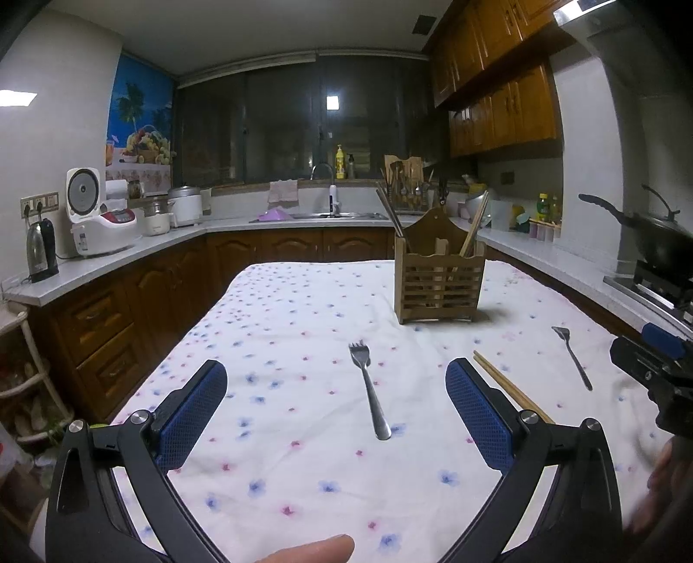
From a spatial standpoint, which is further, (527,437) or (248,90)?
(248,90)

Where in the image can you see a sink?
(337, 216)

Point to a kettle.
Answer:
(41, 252)

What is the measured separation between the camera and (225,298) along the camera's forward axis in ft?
1.727

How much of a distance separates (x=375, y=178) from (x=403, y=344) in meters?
1.813

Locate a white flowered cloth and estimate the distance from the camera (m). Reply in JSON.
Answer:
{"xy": [294, 329], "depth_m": 0.407}

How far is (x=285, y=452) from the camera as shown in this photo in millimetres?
196

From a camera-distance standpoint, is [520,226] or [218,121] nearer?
[520,226]

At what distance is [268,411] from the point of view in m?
0.244

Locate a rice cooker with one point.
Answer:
[93,218]

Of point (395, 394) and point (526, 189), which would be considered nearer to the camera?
point (395, 394)

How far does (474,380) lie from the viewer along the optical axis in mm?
86

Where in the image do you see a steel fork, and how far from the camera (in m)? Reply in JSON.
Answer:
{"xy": [369, 387], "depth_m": 0.281}

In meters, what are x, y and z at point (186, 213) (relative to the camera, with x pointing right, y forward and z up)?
(-0.971, 1.541, 0.473)

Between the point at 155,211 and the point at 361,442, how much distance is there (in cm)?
159.5

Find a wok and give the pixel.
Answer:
[649,236]

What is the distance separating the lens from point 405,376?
29.6cm

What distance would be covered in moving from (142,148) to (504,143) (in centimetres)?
242.7

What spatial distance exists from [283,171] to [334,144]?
0.464 meters

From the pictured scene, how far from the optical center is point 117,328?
0.752m

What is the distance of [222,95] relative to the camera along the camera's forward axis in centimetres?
177.6

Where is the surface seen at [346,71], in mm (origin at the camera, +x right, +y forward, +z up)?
(110, 1703, 1779)

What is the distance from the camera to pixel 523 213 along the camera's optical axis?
125.7 centimetres
